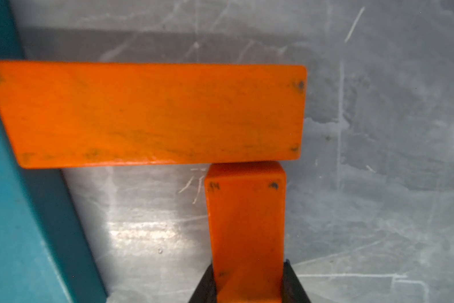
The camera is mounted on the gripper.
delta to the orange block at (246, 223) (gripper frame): 0.2 centimeters to the left / 3.7 centimeters up / 0.7 centimeters back.
